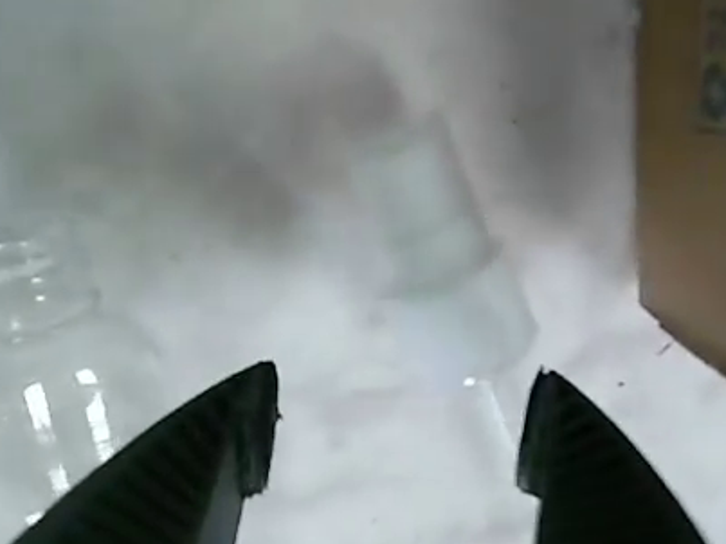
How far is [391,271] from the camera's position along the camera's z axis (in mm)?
149

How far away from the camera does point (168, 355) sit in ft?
0.494

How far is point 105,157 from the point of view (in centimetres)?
13.7

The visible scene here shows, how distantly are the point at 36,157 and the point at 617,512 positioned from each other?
10.4 cm

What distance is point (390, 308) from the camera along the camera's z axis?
15.2 cm

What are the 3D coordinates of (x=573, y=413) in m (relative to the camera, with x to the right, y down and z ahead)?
(0.031, 0.021, 0.121)

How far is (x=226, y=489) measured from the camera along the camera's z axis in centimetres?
11.2

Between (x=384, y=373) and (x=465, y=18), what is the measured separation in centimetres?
6.5

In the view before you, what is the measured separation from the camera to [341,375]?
0.505 feet

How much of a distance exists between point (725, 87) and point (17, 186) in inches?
4.55

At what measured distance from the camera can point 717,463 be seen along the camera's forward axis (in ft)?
0.577

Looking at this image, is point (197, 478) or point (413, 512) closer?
point (197, 478)

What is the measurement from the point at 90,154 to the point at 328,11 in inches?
1.81

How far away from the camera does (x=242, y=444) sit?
0.394 feet

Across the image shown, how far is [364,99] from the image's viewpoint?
0.457ft

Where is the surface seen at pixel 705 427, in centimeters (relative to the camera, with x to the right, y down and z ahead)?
(7.2, 3.3, 17.3)

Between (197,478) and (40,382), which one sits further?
(40,382)

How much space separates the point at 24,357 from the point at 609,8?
4.80 inches

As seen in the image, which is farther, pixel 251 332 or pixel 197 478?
pixel 251 332

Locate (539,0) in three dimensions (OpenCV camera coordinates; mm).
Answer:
(30, -45, 140)

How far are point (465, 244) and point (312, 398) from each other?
41 millimetres
